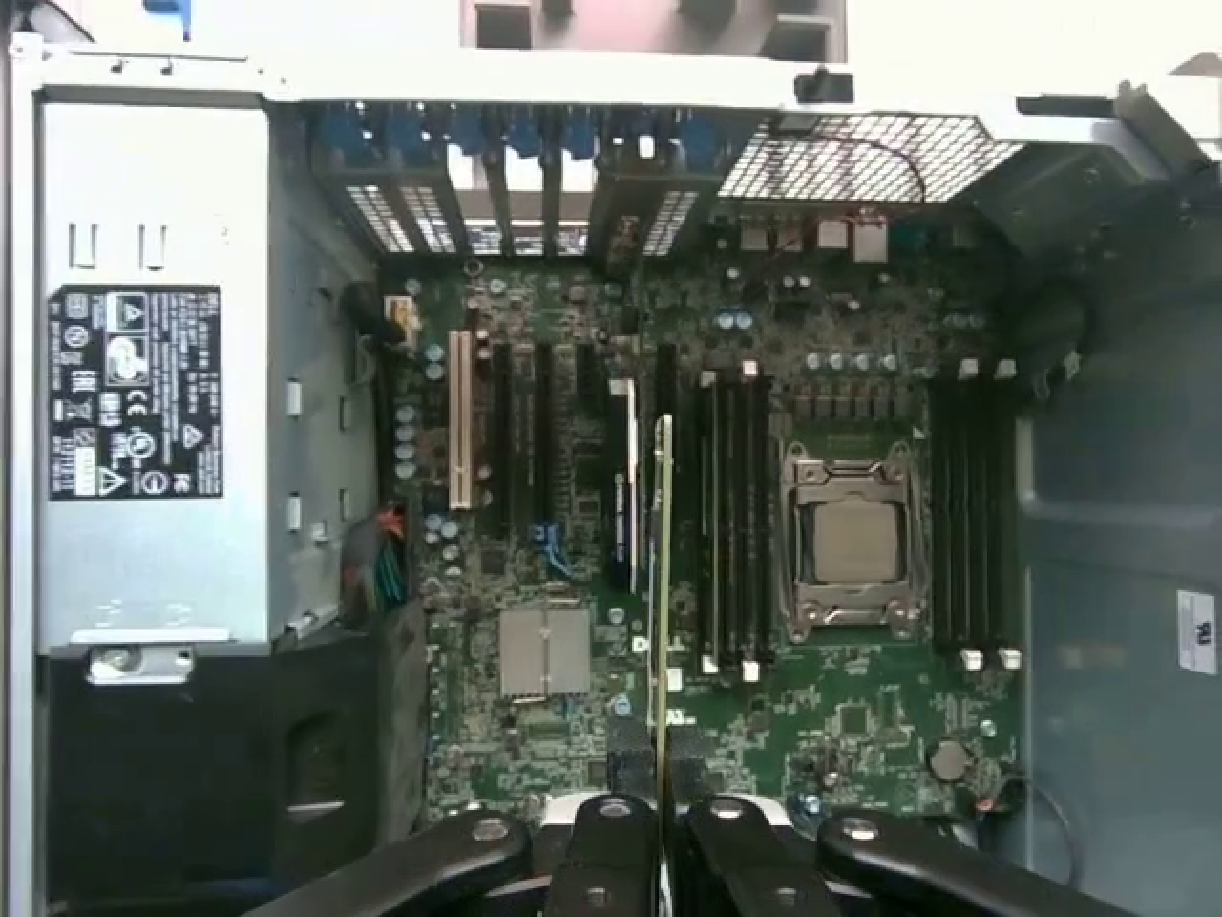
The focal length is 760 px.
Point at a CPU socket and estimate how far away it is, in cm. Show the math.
Pixel: (850, 520)
Edge pixels: (852, 461), (852, 625)
Apparent size = 625 - 461 = 164 px
True size ~ 8.4 cm
Depth = focal length * true size / apparent size = 760 * 8.4 / 164 = 38.9 cm
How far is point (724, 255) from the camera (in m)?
0.388
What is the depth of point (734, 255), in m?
0.387
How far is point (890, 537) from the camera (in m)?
0.386
